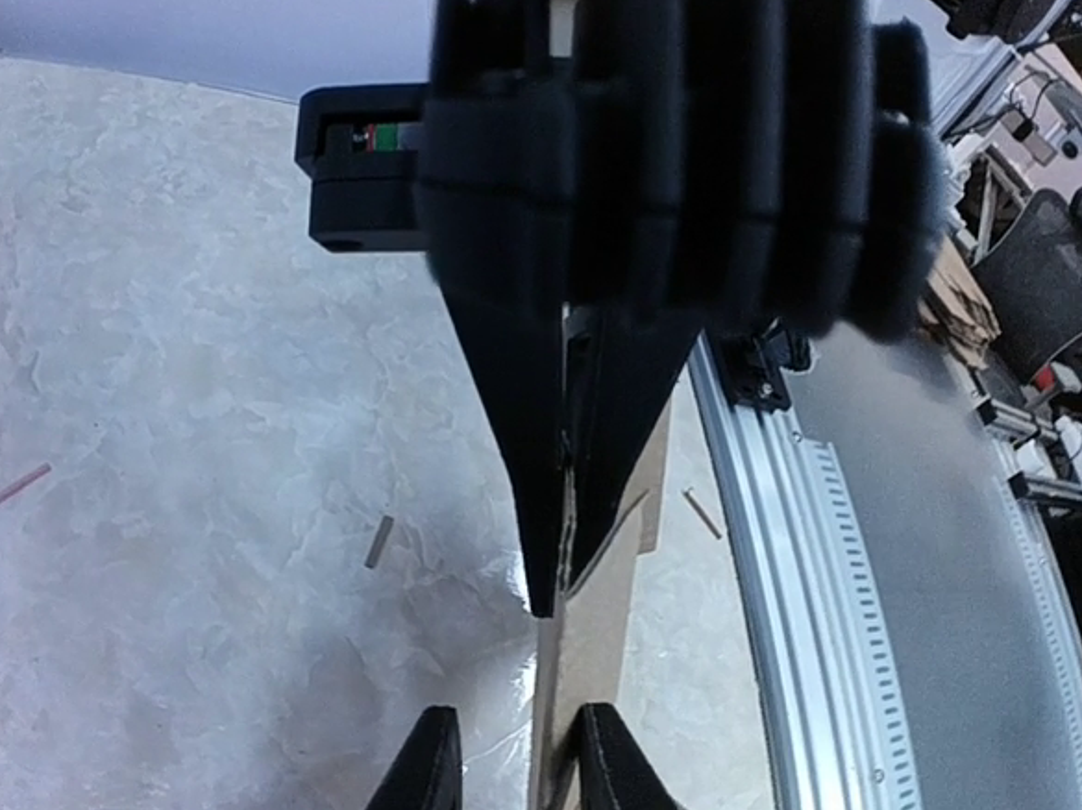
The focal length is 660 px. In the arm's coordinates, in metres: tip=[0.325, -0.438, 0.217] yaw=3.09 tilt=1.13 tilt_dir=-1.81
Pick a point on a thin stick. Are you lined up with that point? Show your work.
Thin stick: at (32, 478)
Going straight down, the gripper lands at: (342, 785)
Error right in the picture ≈ -0.173 m
Error up in the picture ≈ 0.115 m
Picture right, in the arm's axes = (cos(yaw), sin(yaw)) = (cos(3.09), sin(3.09)) = (-0.999, 0.052)
Picture up, in the arm's axes = (-sin(yaw), cos(yaw)) = (-0.052, -0.999)
Move = error right × picture right + error up × picture up = -0.173 × (-0.999, 0.052) + 0.115 × (-0.052, -0.999) = (0.167, -0.124) m
Target = tip + move = (0.325, -0.438) + (0.167, -0.124) = (0.492, -0.562) m
Length of the move = √(0.167² + (-0.124)²) = 0.208 m
Lined up (within 0.02 m)? 0.208 ≥ 0.02, so no
